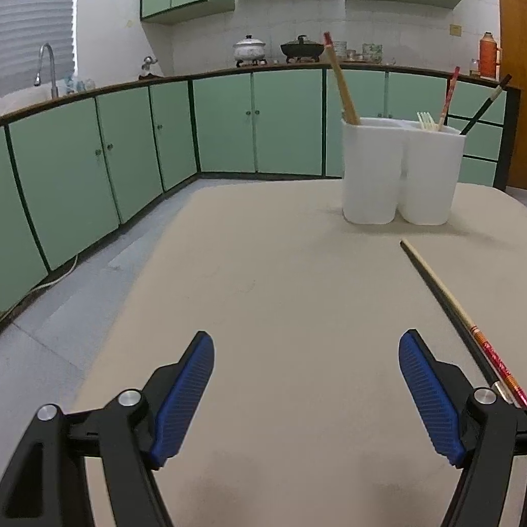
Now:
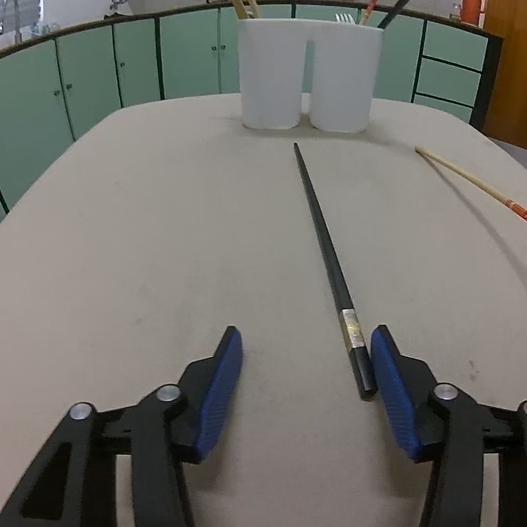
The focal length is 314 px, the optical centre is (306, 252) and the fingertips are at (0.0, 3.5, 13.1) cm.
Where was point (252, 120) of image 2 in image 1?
[355, 217]
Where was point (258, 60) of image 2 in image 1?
[364, 164]
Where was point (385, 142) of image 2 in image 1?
[464, 232]
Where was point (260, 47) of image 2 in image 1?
[364, 151]
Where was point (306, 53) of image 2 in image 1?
[403, 157]
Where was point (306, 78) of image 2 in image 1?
[402, 178]
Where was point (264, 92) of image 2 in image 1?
[367, 191]
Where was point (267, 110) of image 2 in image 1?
[369, 207]
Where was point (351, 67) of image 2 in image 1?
[440, 170]
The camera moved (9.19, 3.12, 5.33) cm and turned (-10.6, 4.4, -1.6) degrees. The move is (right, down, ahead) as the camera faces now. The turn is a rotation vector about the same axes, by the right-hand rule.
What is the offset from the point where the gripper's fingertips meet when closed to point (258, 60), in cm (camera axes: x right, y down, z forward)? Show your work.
Same point in image 1: (364, 164)
Lens distortion: too large to triangulate
Depth ≈ 26.7 cm
Right of the camera ≈ -4.7 cm
Down from the camera ≈ -19.1 cm
From the fingertips = (right, down, depth) - fingertips = (-4.7, -19.1, 26.7) - (0.0, 3.5, 13.1) = (-4.7, -22.6, 13.6) cm
Is that point where the fingertips would close? no
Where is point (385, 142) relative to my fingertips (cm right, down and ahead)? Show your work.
Same point in image 1: (464, 232)
Lens distortion: too large to triangulate
Depth ≈ 31.5 cm
Right of the camera ≈ 8.5 cm
Down from the camera ≈ -11.8 cm
From the fingertips = (right, down, depth) - fingertips = (8.5, -11.8, 31.5) - (0.0, 3.5, 13.1) = (8.5, -15.3, 18.4) cm
Is that point where the fingertips would close? no
